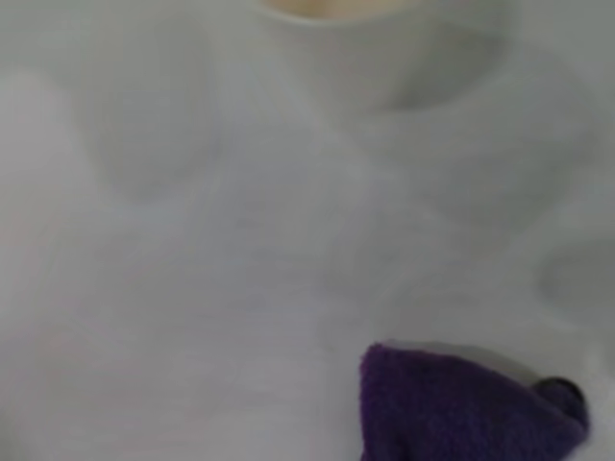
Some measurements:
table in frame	yep
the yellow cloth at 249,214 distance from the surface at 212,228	yellow cloth not visible
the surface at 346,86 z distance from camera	0.217 metres
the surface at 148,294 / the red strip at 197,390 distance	no red strip in this image
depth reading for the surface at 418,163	0.210 metres
